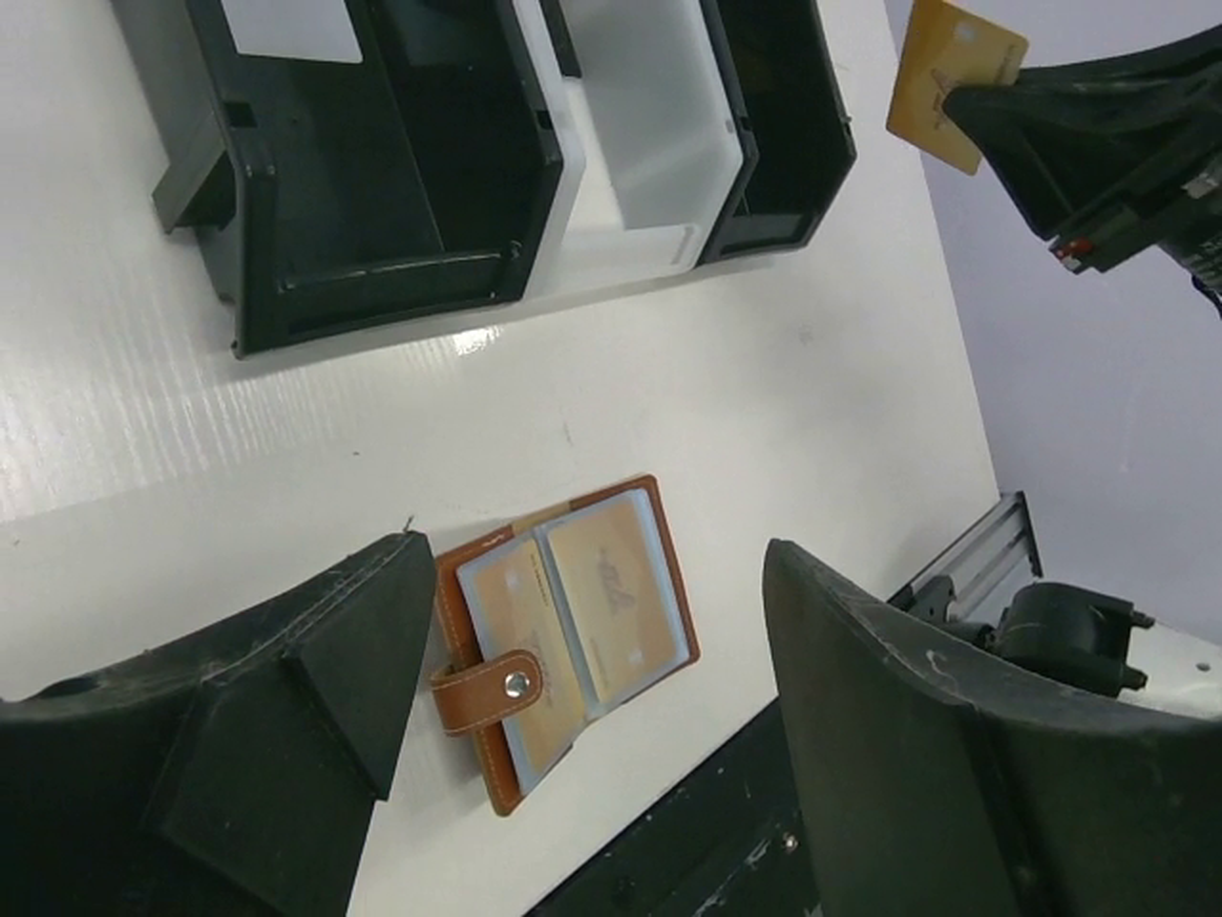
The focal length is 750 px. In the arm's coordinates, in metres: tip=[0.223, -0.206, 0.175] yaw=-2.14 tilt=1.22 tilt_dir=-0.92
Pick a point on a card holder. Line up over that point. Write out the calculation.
Card holder: pixel (482, 692)
Spot straight below the gripper: (293, 573)
Error right in the image ≈ 0.054 m
Error up in the image ≈ -0.042 m
Image right, in the arm's axes = (cos(yaw), sin(yaw)) = (cos(-2.14), sin(-2.14)) = (-0.539, -0.842)
Image up, in the arm's axes = (-sin(yaw), cos(yaw)) = (0.842, -0.539)
Move = error right × image right + error up × image up = 0.054 × (-0.539, -0.842) + (-0.042) × (0.842, -0.539) = (-0.064, -0.023) m
Goal = tip + move = (0.223, -0.206) + (-0.064, -0.023) = (0.159, -0.229) m
Distance to move = √((-0.064)² + (-0.023)²) = 0.068 m
Lined up before moving (within 0.02 m)? 0.068 ≥ 0.02, so no
